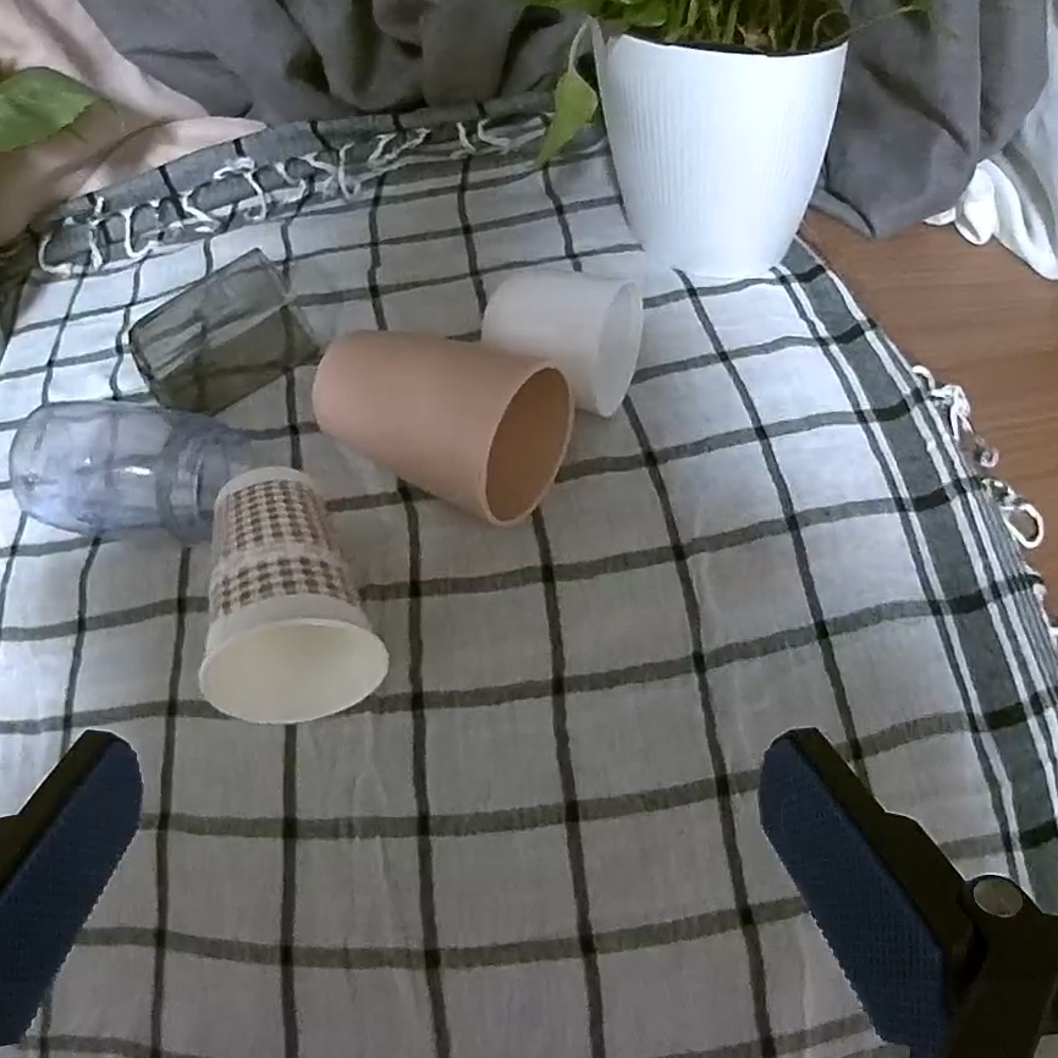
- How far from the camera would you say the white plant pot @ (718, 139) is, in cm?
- 33.0 cm.
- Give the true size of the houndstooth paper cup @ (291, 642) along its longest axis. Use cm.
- 10.4 cm.
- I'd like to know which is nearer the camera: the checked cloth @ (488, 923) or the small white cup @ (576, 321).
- The checked cloth.
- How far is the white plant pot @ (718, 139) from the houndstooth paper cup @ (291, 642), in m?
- 0.313 m.
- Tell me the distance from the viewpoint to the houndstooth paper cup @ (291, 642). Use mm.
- 268 mm.
